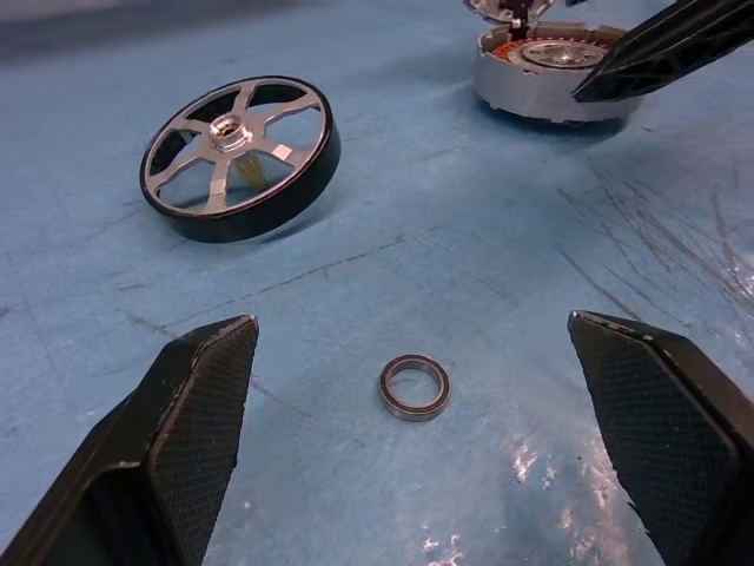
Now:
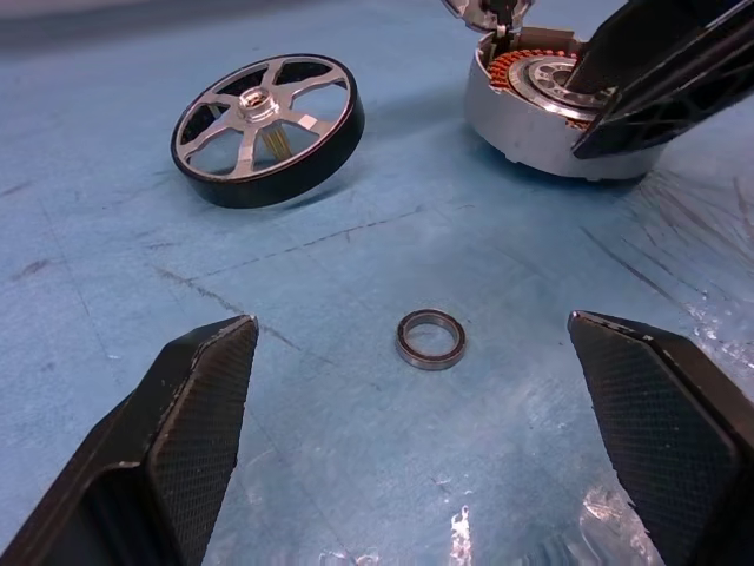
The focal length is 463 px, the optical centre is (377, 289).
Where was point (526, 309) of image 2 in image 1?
[510, 349]
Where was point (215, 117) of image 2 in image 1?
[186, 142]
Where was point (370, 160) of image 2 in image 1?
[348, 185]
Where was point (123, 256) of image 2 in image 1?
[91, 301]
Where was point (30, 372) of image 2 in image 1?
out of view
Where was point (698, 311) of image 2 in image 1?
hidden
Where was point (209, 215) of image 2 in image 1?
[181, 250]
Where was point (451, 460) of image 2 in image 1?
[439, 522]
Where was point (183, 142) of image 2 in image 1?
[152, 172]
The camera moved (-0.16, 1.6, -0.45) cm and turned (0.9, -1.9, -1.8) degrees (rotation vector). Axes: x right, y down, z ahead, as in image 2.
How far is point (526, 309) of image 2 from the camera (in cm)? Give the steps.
Match in image 1: (510, 349)
Lens distortion: small
Corrected for the turn = (510, 349) rotated by (-0.9, 1.9, 1.8) degrees = (525, 362)
Disparity in y = 362 - 309 = 53 px
Pixels from centre = 362 - 289 = 73 px
Depth = (focal length * move down - pixels from centre * move ahead) / disparity = (463 * 1.6 - 73 * (-0.45)) / 53 = (740.8 - (-32.85)) / 53 = 773.65 / 53 = 14.6 cm
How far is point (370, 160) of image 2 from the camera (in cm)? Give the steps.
Match in image 1: (348, 185)
Lens distortion: small
Corrected for the turn = (348, 185) rotated by (-0.9, 1.9, 1.8) degrees = (367, 192)
Disparity in y = 192 - 160 = 32 px
Pixels from centre = 192 - 289 = -97 px
Depth = (focal length * move down - pixels from centre * move ahead) / disparity = (463 * 1.6 - (-97) * (-0.45)) / 32 = (740.8 - 43.65) / 32 = 697.15 / 32 = 21.8 cm
